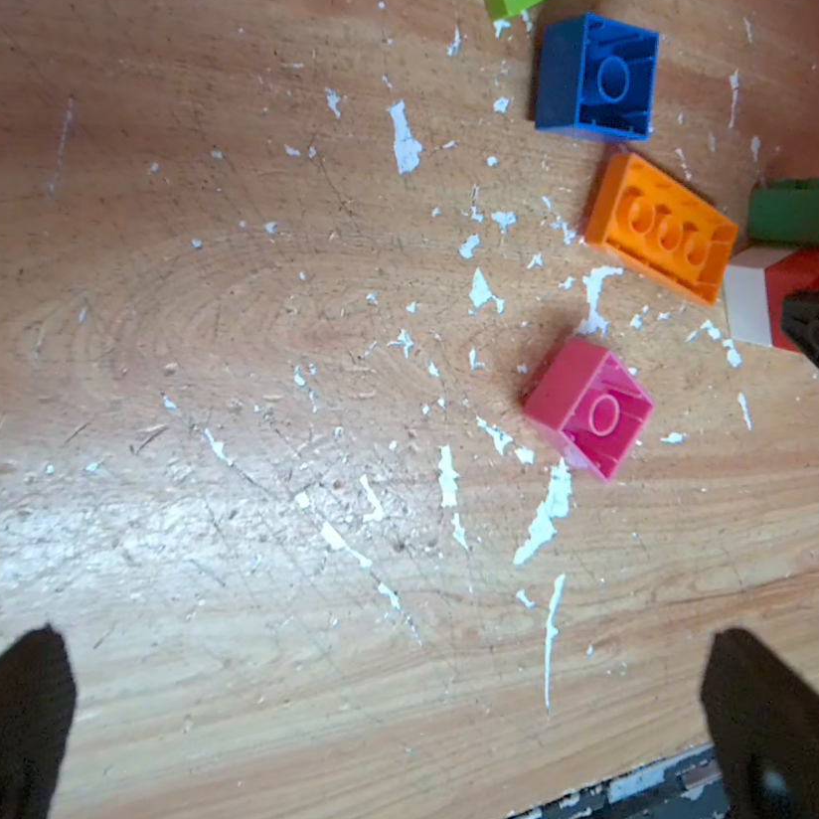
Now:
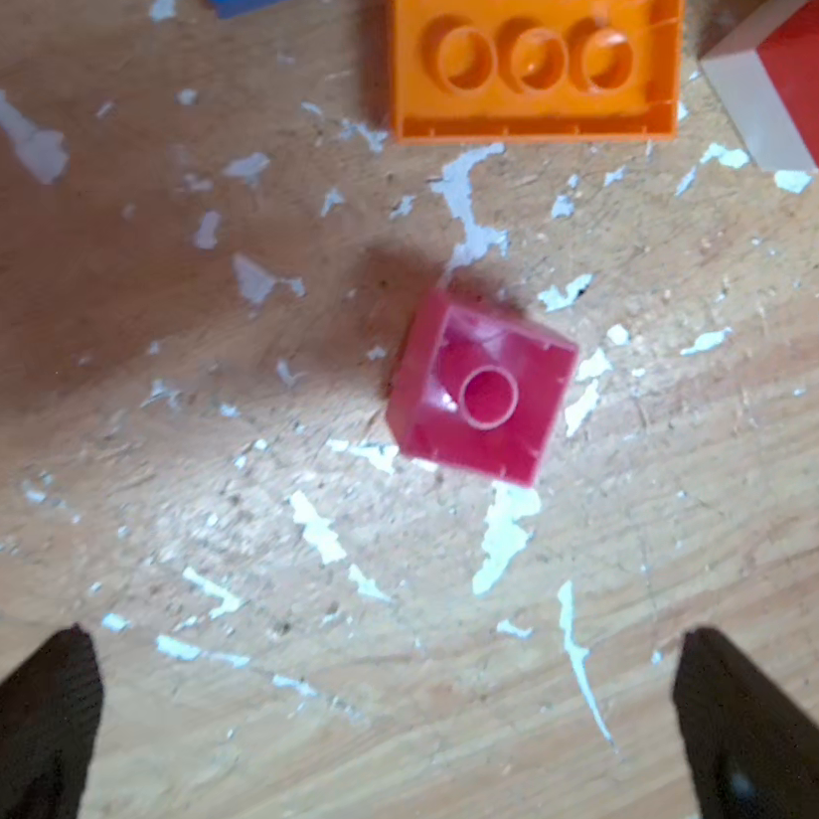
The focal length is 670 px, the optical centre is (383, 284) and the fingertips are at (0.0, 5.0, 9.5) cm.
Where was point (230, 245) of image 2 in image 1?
[476, 261]
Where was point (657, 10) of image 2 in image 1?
[721, 234]
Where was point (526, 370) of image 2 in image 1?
[624, 408]
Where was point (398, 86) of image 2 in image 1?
[610, 215]
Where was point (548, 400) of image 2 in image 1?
[627, 432]
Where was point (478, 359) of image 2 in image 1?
[602, 389]
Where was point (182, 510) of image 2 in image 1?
[379, 430]
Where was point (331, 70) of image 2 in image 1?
[563, 185]
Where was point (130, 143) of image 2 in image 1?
[453, 172]
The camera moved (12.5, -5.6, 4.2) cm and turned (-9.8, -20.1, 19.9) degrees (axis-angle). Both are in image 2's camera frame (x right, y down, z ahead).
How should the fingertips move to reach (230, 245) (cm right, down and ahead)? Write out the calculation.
Same point in image 1: (476, 261)
Lens distortion: small
With the camera's turn undone = (476, 261) rotated by (9.8, 20.1, -19.9) degrees = (703, 56)
Parallax in x = 703 - 230 = 473 px
Pixels from centre = 703 - 383 = 320 px
Depth = (focal length × move right - pixels from centre × move ahead) / parallax = (670 × 12.5 - 320 × 4.2) / 473 = (8375 - 1344) / 473 = 7031 / 473 = 14.9 cm
Right of the camera = (x - centre x) × depth / focal length = (230 - 383) × 14.9 / 670 = -3.4 cm
Down from the camera = (y - centre y) × depth / focal length = (245 - 284) × 14.9 / 670 = -0.9 cm
Offset = (right, down, depth) - fingertips = (-3.4, -0.9, 14.9) - (0.0, 5.0, 9.5) = (-3.4, -5.9, 5.4) cm
Between the fingers? no
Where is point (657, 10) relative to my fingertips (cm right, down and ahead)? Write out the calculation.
Same point in image 1: (721, 234)
Lens distortion: small
With the camera's turn undone = (721, 234) rotated by (9.8, 20.1, -19.9) degrees = (1043, -122)
Parallax in x = 1043 - 657 = 386 px
Pixels from centre = 1043 - 383 = 660 px
Depth = (focal length × move right - pixels from centre × move ahead) / parallax = (670 × 12.5 - 660 × 4.2) / 386 = (8375 - 2772) / 386 = 5603 / 386 = 14.5 cm
Right of the camera ≈ 5.9 cm
Down from the camera ≈ -5.5 cm
Offset = (right, down, depth) - fingertips = (5.9, -5.5, 14.5) - (0.0, 5.0, 9.5) = (5.9, -10.5, 5.0) cm
Between the fingers? no
